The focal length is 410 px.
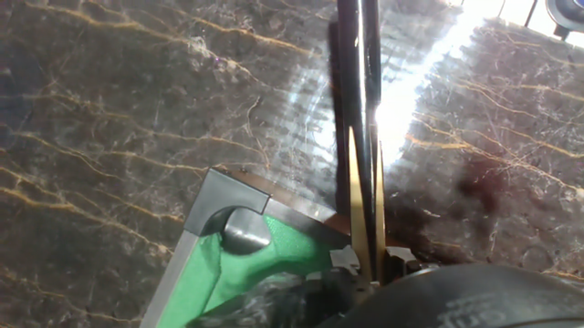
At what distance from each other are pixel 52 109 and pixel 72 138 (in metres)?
0.03

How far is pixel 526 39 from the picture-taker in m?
0.28

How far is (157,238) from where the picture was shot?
31.1 cm

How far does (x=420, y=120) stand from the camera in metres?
0.29

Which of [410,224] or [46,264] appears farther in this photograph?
[46,264]

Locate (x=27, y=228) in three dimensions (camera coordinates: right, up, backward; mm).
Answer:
(-210, -48, -322)

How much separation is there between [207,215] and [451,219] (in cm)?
16.8

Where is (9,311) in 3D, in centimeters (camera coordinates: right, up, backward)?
(-22.7, -11.4, -32.3)

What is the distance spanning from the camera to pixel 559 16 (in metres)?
0.28

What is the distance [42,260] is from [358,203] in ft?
0.90

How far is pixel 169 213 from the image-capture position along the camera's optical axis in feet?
1.02

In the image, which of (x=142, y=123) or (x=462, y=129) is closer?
(x=462, y=129)

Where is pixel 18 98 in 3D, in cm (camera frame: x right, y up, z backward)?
(-21.7, 5.3, -32.2)

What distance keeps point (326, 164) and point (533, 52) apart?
0.16 m

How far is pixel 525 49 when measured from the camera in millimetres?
282

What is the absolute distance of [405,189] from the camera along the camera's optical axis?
0.956 ft

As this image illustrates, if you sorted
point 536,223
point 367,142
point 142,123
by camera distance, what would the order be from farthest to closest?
point 142,123 > point 536,223 > point 367,142

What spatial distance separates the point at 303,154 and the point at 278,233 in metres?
0.09

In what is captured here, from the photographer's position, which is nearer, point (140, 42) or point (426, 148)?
point (426, 148)

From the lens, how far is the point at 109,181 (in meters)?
0.32

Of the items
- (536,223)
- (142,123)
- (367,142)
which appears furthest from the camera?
(142,123)

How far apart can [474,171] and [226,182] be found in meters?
0.17

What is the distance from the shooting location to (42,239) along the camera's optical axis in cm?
32.1
